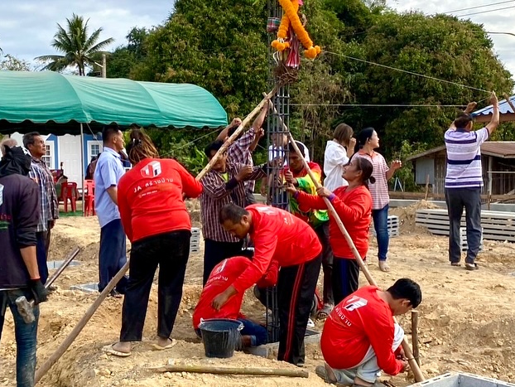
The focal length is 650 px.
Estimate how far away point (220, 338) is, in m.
4.473
